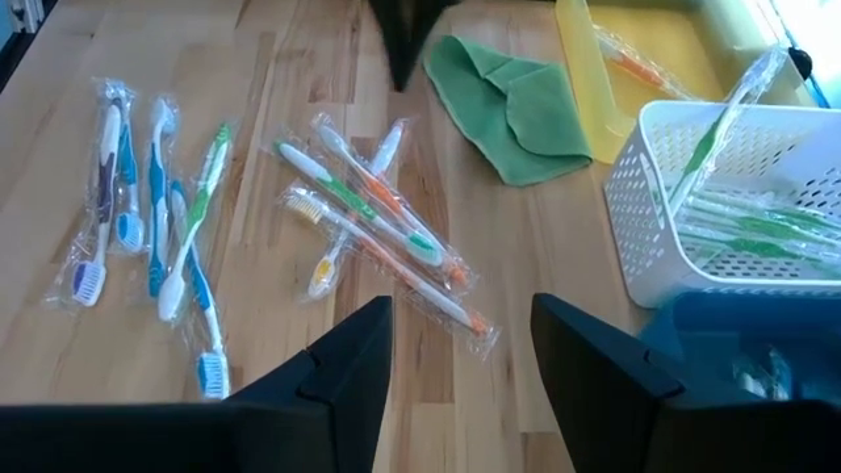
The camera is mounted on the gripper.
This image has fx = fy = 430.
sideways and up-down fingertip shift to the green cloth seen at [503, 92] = Right by 63 millimetres / up by 41 millimetres
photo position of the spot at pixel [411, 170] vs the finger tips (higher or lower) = Higher
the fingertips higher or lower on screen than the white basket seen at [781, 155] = Lower
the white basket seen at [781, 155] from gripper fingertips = 408 millimetres
